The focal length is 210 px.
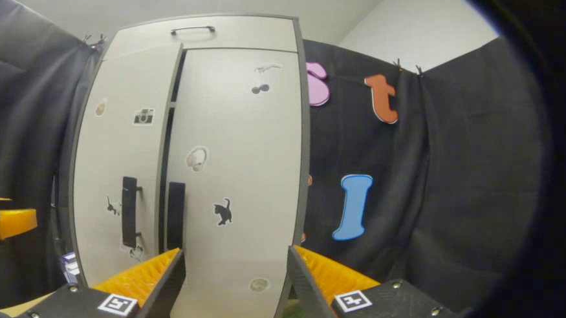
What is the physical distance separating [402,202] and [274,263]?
0.781 metres

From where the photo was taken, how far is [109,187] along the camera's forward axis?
0.963 ft

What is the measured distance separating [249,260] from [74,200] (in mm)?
425

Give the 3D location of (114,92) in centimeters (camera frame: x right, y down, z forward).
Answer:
(-35.8, -17.8, 31.9)

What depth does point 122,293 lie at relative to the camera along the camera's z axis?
5.9cm

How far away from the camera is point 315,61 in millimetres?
822

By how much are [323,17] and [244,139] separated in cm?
217.9

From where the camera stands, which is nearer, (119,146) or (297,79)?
(119,146)

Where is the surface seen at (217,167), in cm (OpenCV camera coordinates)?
(-12.0, 1.8, 36.9)

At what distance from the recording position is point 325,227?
0.797 m

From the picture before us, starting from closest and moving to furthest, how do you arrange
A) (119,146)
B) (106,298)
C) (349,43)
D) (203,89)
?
1. (106,298)
2. (119,146)
3. (203,89)
4. (349,43)

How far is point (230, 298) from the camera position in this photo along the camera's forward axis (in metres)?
0.343

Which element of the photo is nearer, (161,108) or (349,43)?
(161,108)

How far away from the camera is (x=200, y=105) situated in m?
0.376

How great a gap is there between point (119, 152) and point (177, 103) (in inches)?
6.48

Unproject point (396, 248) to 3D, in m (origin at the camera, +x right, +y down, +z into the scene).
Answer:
(0.626, 0.499, 0.866)

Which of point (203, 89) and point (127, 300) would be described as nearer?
point (127, 300)

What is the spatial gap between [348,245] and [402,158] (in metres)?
0.515

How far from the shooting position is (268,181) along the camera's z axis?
0.383 metres

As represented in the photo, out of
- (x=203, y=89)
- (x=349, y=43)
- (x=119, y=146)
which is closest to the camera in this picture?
(x=119, y=146)

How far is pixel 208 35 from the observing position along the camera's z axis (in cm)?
40.4

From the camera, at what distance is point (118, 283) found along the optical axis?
0.218 ft

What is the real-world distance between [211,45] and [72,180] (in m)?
0.484
